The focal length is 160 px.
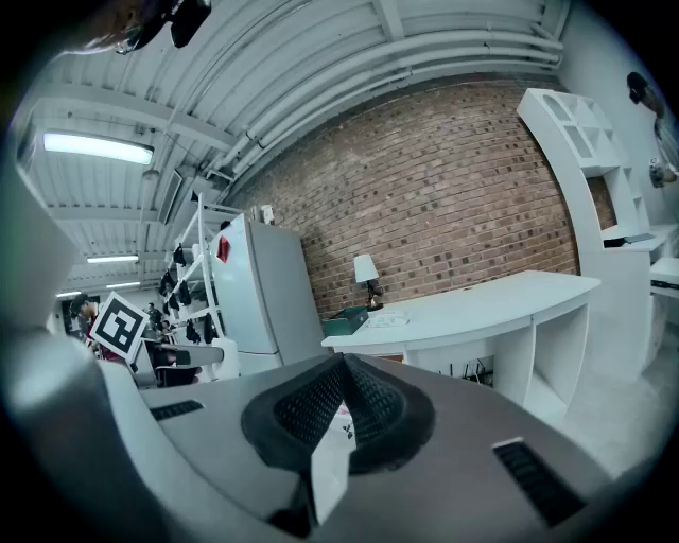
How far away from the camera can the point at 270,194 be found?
171.1 cm

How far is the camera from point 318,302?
145.8cm

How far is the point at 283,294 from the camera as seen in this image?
3.570ft

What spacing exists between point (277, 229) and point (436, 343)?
123.6 cm

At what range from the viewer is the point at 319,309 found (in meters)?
1.458

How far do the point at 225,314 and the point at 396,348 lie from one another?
1.210 metres

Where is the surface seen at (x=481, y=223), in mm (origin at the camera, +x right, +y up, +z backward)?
(1009, 339, -887)

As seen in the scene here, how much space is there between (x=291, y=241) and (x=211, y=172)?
1.679 metres

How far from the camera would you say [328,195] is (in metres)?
1.384

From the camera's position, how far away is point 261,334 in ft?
2.927

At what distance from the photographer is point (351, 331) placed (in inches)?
28.53

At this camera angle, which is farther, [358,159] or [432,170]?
[358,159]

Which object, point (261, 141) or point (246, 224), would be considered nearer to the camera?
point (246, 224)

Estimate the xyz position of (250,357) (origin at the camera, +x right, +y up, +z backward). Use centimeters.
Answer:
(-61.7, -61.3, -96.3)

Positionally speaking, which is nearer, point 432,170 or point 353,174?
point 432,170

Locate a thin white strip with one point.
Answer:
[328, 460]

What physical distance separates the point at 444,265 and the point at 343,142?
1.428 metres

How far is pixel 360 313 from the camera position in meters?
0.851
